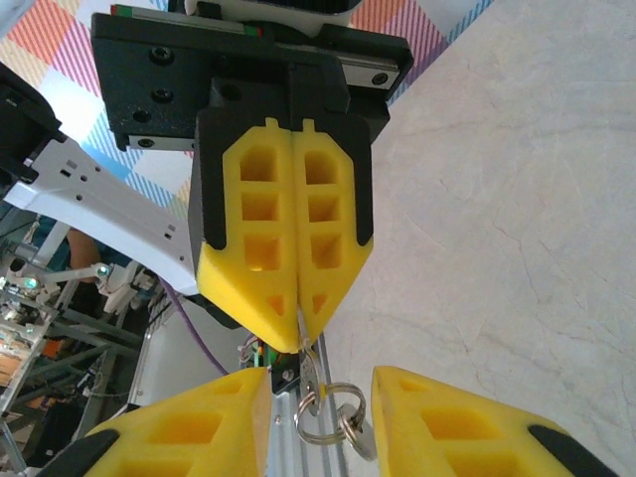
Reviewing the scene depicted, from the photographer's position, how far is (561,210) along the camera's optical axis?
0.316 meters

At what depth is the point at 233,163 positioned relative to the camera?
0.344ft

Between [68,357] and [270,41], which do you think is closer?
[270,41]

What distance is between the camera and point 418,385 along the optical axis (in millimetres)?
79

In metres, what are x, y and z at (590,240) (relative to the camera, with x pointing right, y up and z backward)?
(0.206, -0.001, -0.287)

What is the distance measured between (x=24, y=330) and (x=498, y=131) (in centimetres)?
362.4

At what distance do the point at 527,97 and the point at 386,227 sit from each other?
0.668ft

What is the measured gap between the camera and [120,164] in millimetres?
697

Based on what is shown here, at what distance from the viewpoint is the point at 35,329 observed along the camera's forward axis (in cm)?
302.3

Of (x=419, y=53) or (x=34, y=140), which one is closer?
(x=34, y=140)

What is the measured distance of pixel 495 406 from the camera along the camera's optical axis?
70mm

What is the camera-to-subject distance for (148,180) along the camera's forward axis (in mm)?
725

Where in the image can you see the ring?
(333,422)

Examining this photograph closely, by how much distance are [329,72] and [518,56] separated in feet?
1.416

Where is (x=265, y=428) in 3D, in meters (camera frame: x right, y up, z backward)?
(-0.011, -0.043, -0.087)

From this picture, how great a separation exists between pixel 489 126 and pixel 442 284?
19.1cm

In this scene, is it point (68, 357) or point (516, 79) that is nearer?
point (516, 79)

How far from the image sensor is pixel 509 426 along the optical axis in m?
0.063
